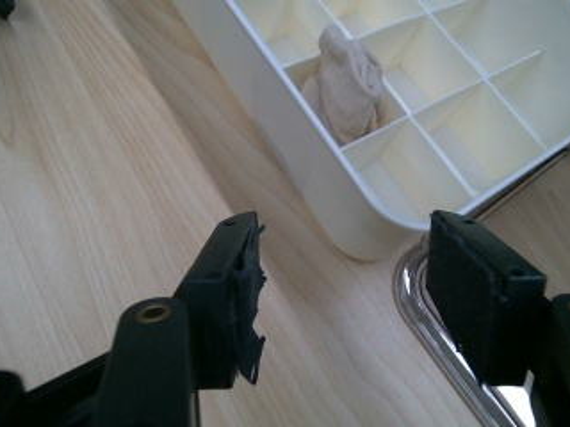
What is the distance between the camera and point (554, 109)? No need to be exact. Reply in plain English.
That's 0.25 m.
What is the distance between the camera and point (431, 22)? No need to be exact. Reply in plain English.
That's 0.24 m.
What is the distance between the camera and point (221, 63)? No need to be exact. Reply in plain English.
That's 0.24 m.
What is the distance between the camera and point (522, 77)? No need to be exact. Reply in plain English.
That's 0.26 m.
What is the distance between the camera and point (537, 146)? No need to be exact. Reply in plain English.
That's 0.22 m.
